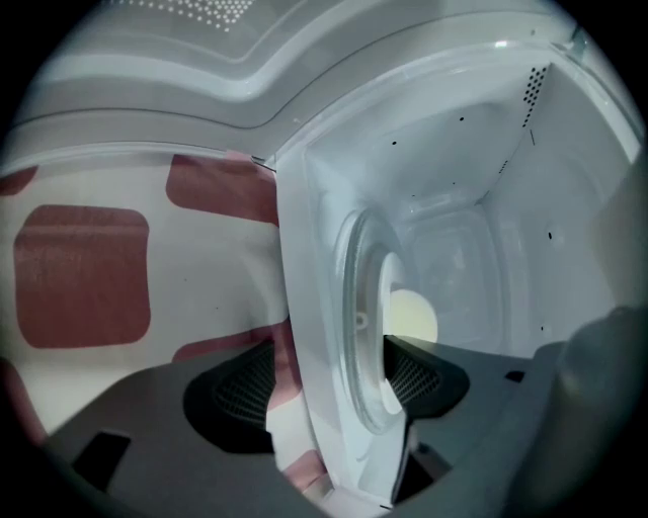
Give me the range from the camera to point x=320, y=196. -> About 9.3 centimeters.
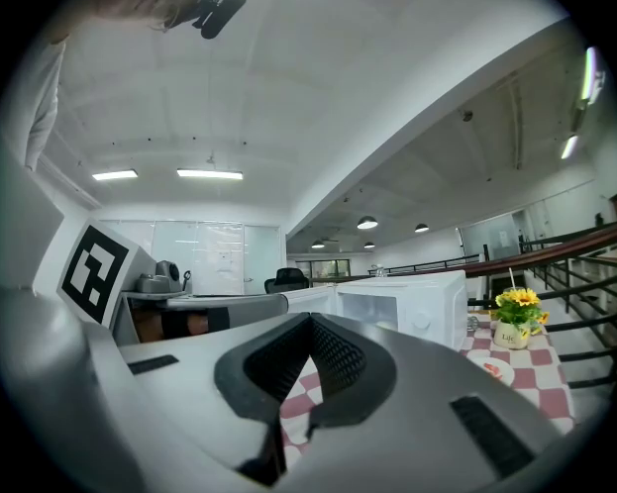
Give me the range from the camera to point x=367, y=236. -> About 592.2 centimeters.
